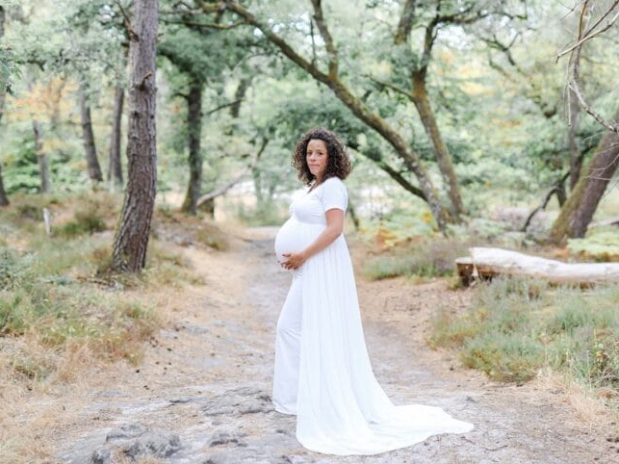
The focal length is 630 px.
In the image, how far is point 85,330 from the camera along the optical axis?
22.4 feet

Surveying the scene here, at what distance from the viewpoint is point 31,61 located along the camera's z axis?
11.7 metres

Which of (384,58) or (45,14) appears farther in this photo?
(45,14)

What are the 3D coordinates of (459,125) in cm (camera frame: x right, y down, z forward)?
(395, -280, 1662)

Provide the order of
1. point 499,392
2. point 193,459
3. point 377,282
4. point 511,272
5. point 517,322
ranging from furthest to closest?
point 377,282 → point 511,272 → point 517,322 → point 499,392 → point 193,459

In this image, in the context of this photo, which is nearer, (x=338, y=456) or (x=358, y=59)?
(x=338, y=456)

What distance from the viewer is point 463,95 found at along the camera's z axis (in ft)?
52.9

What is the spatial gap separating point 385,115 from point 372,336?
8.21 meters

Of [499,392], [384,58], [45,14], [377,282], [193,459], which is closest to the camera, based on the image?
[193,459]

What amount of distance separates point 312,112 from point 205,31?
11.4 ft

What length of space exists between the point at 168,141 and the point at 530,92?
33.8 ft

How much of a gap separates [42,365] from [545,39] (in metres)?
13.5

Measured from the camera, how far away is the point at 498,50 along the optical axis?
16970 mm

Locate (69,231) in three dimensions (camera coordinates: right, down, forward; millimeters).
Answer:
(-5413, -10, 14393)

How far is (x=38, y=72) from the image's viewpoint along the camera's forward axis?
41.7 ft

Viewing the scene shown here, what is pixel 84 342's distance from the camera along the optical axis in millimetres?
6646

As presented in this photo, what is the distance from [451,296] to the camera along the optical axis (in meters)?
9.80

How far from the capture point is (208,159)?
20.5 metres

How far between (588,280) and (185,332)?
5.77 meters

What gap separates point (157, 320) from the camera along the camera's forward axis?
819cm

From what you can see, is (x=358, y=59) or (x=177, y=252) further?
(x=358, y=59)

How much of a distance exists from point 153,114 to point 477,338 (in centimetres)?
587

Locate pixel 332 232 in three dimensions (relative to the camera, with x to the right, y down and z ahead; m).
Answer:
(0.18, 0.00, 4.92)
